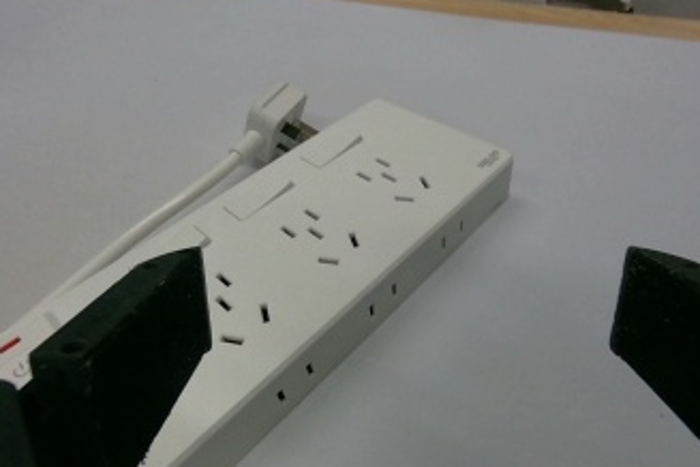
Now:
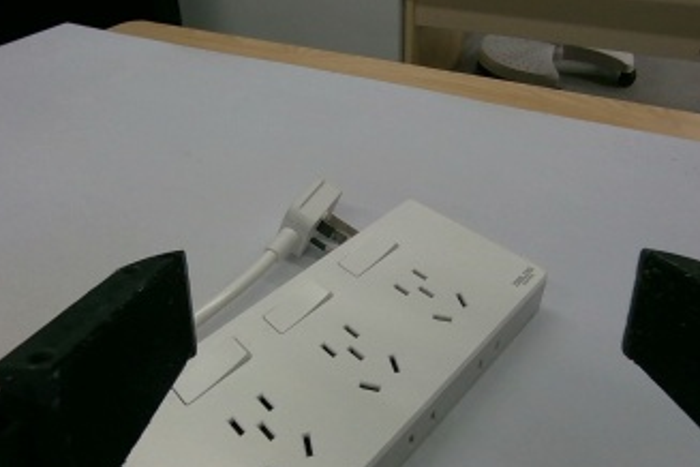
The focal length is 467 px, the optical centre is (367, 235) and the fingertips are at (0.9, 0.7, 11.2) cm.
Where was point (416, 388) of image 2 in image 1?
[375, 260]
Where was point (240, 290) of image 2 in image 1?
[204, 189]
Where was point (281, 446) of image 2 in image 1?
[238, 316]
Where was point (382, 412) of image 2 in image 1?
[339, 282]
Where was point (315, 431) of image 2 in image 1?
[272, 301]
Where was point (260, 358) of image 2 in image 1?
[219, 243]
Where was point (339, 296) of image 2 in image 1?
[300, 185]
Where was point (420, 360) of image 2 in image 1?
[380, 236]
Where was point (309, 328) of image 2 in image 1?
[269, 214]
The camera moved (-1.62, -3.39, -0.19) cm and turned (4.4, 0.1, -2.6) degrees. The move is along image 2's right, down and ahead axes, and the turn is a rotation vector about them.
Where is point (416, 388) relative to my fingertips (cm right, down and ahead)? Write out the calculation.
In image 1: (375, 260)
Lens distortion: small
Corrected for the turn = (375, 260) rotated by (-4.4, -0.1, 2.6) degrees = (372, 296)
Parallax in y = 296 - 388 = -92 px
Pixels from centre = 296 - 235 = 61 px
Depth = (focal length · move down - pixels from centre · move ahead) / parallax = (467 · (-3.39) - 61 · (-0.19)) / (-92) = (-1583.13 - (-11.59)) / (-92) = -1571.54 / (-92) = 17.1 cm
Right of the camera = (x - centre x) · depth / focal length = (416 - 367) · 17.1 / 467 = 1.8 cm
Down from the camera = (y - centre y) · depth / focal length = (388 - 235) · 17.1 / 467 = 5.6 cm
From the fingertips = (right, down, depth) - fingertips = (1.8, 5.6, 17.1) - (0.9, 0.7, 11.2) = (0.9, 4.9, 5.9) cm
Between the fingers? no
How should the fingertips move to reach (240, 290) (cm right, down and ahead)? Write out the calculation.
In image 1: (204, 189)
Lens distortion: small
Corrected for the turn = (204, 189) rotated by (-4.4, -0.1, 2.6) degrees = (205, 218)
Parallax in y = 218 - 290 = -72 px
Pixels from centre = 218 - 235 = -17 px
Depth = (focal length · move down - pixels from centre · move ahead) / parallax = (467 · (-3.39) - (-17) · (-0.19)) / (-72) = (-1583.13 - 3.23) / (-72) = -1586.36 / (-72) = 22.0 cm
Right of the camera = (x - centre x) · depth / focal length = (240 - 367) · 22.0 / 467 = -6.0 cm
Down from the camera = (y - centre y) · depth / focal length = (290 - 235) · 22.0 / 467 = 2.6 cm
From the fingertips = (right, down, depth) - fingertips = (-6.0, 2.6, 22.0) - (0.9, 0.7, 11.2) = (-6.9, 1.9, 10.8) cm
Between the fingers? no
